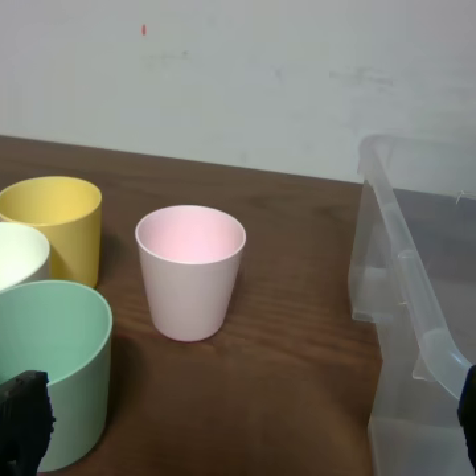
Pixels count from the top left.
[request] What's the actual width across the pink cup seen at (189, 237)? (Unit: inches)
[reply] About 2.7 in, judging by the image.
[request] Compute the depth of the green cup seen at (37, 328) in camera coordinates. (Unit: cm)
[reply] Estimated at 25.4 cm.
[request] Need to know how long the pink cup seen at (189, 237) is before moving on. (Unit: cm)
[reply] Roughly 10.3 cm at its longest.
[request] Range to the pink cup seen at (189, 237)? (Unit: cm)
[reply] Roughly 34.2 cm from the viewpoint.
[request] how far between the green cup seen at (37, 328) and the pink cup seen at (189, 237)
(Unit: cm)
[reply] roughly 13.0 cm
